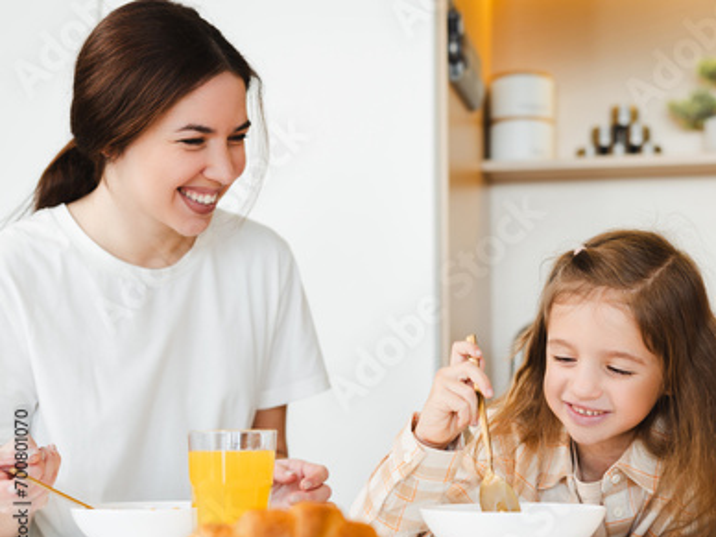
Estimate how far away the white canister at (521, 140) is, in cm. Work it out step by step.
Edge pixels: (488, 140), (554, 140)
Real span ≈ 19.1 cm
Span in pixels = 554 − 488 = 66 px
Focal length ≈ 1030 px
Depth = focal length × real span ÷ span in pixels = 1030 × 19.1 ÷ 66 = 298.1 cm
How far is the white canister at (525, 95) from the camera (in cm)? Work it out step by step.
Edge pixels: (488, 95), (555, 95)
Real span ≈ 19.2 cm
Span in pixels = 555 − 488 = 67 px
Depth = focal length × real span ÷ span in pixels = 1030 × 19.2 ÷ 67 = 295.2 cm
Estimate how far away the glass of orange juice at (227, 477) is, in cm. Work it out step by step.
Edge pixels: (229, 429), (229, 523)
Real span ≈ 10.3 cm
Span in pixels = 523 − 429 = 94 px
Depth = focal length × real span ÷ span in pixels = 1030 × 10.3 ÷ 94 = 112.9 cm
